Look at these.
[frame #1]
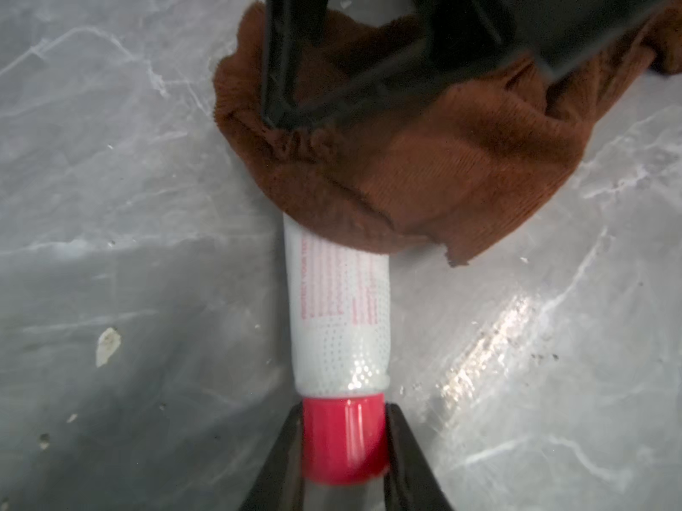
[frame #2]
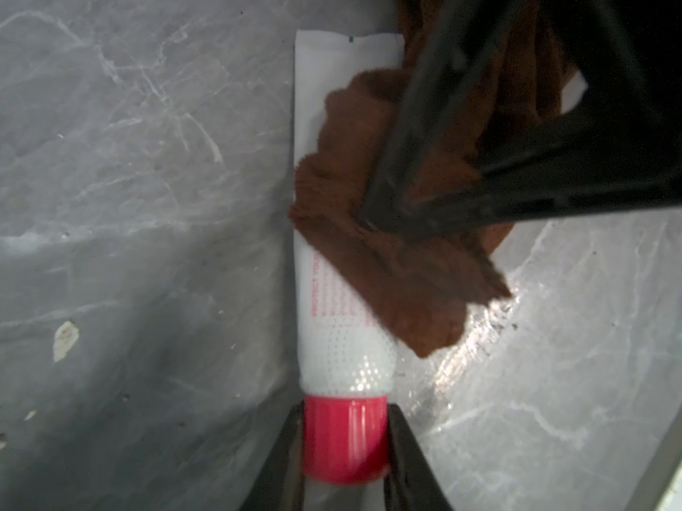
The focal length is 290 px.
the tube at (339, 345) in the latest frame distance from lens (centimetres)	9.0
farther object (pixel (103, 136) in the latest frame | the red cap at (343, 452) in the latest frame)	pixel (103, 136) in the latest frame
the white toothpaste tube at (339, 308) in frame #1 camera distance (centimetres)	9.3
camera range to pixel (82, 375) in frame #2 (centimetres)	11.0
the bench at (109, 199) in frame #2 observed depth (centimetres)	12.3
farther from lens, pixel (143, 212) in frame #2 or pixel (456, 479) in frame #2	pixel (143, 212) in frame #2
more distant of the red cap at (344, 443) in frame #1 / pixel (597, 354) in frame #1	pixel (597, 354) in frame #1
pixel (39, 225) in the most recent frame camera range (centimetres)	12.1
